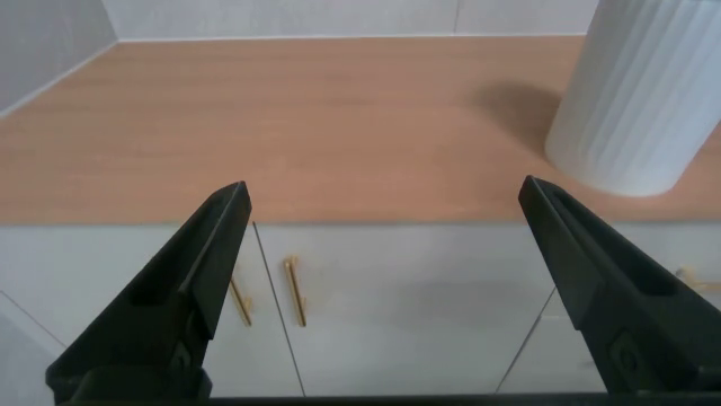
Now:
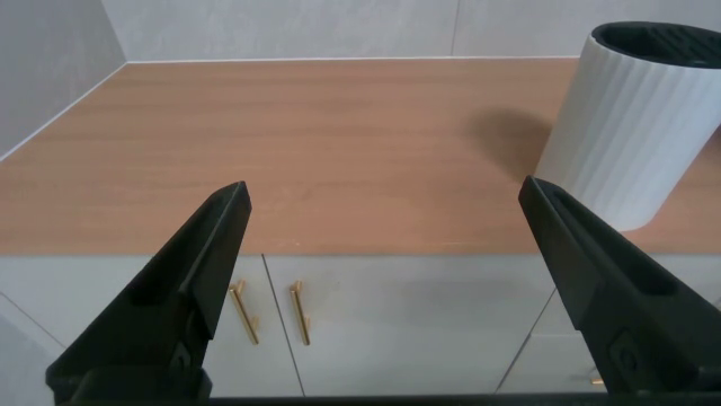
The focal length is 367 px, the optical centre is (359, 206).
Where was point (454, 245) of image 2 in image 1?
[460, 211]
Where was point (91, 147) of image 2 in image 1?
[77, 119]
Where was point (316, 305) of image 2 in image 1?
[312, 281]
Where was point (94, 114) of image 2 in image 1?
[81, 89]
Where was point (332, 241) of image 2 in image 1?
[329, 208]
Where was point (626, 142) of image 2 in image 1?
[650, 94]
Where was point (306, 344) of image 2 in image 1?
[302, 325]
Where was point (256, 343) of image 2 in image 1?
[249, 325]
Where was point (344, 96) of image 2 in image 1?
[343, 71]
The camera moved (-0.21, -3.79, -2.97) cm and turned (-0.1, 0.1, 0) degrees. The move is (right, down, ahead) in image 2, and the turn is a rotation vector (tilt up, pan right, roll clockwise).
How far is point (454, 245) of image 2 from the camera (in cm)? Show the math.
Same point in image 1: (460, 211)
Lens distortion: small
Without the rotation = (460, 211) rotated by (0.1, -0.1, 0) degrees = (459, 210)
Shift in y = 210 - 245 = -35 px
Pixels from centre = 210 - 206 = 4 px
Depth = (focal length · move down - pixels from centre · move ahead) / shift = (367 · (-3.79) - 4 · (-2.97)) / (-35) = (-1390.93 - (-11.88)) / (-35) = -1379.05 / (-35) = 39.4 cm
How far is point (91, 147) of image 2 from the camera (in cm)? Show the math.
Same point in image 1: (77, 119)
Lens distortion: small
Without the rotation = (77, 119) rotated by (0.1, -0.1, 0) degrees = (76, 118)
Shift in y = 118 - 147 = -29 px
Pixels from centre = 118 - 206 = -88 px
Depth = (focal length · move down - pixels from centre · move ahead) / shift = (367 · (-3.79) - (-88) · (-2.97)) / (-29) = (-1390.93 - 261.36) / (-29) = -1652.29 / (-29) = 57.0 cm
